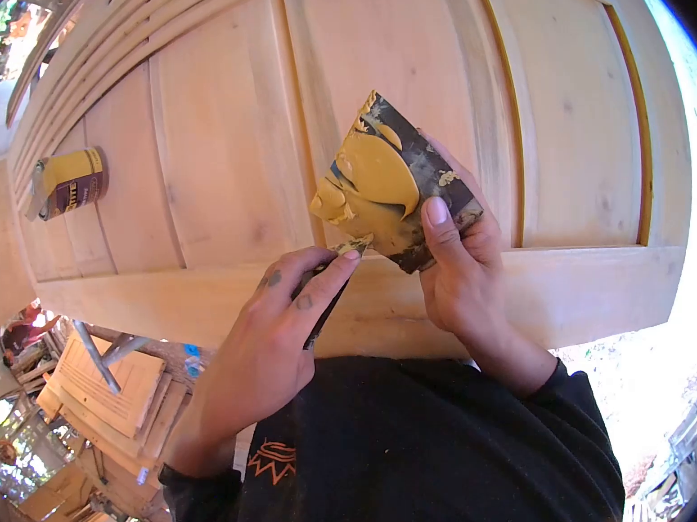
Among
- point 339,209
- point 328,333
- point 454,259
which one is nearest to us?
point 454,259

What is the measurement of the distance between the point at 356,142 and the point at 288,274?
0.098 metres

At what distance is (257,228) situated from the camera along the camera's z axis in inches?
12.21

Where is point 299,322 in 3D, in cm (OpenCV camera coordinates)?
(-2.9, 3.7, 16.4)

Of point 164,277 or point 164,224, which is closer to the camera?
point 164,224

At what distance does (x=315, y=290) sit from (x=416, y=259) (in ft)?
0.276

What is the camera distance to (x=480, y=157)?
0.236 meters

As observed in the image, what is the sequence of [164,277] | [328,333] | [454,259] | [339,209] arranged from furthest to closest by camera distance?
[164,277], [328,333], [339,209], [454,259]

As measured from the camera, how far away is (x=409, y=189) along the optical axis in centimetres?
17.4

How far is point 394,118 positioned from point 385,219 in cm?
7.6

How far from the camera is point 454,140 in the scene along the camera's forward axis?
0.768 feet

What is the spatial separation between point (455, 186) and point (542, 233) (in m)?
0.171

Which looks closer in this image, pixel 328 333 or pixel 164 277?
pixel 328 333

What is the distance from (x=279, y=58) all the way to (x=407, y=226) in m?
0.225

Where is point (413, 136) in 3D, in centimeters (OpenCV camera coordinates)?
(3.9, -7.5, 15.2)

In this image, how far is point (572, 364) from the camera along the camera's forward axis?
49.11 inches

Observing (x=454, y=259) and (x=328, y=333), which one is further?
(x=328, y=333)

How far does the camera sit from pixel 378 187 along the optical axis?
18.3cm

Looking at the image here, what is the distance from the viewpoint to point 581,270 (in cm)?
24.2

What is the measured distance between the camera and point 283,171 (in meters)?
0.278

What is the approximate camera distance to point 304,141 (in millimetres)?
263

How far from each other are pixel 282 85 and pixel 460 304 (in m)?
0.263

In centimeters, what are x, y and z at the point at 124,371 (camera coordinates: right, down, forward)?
(-194.9, 95.6, 168.6)
